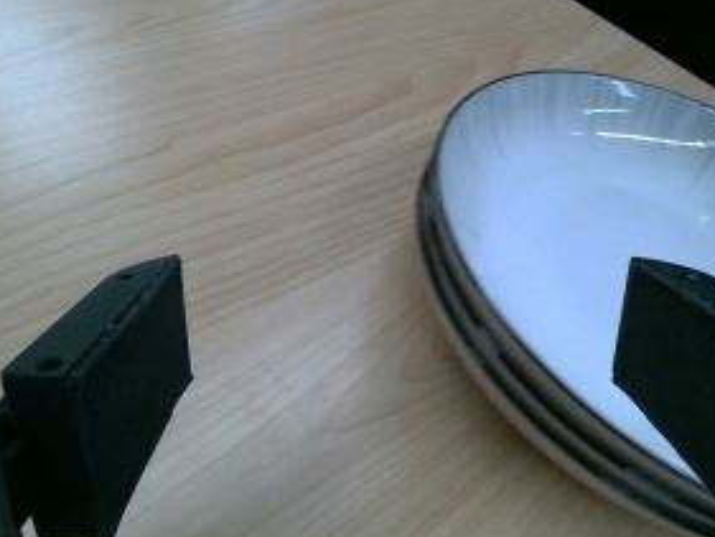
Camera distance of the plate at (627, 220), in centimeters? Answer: 22.2
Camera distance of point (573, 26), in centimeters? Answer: 37.5
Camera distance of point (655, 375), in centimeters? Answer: 8.9
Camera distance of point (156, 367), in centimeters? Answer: 8.6
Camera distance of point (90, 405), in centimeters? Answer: 6.6
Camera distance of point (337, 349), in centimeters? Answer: 17.9
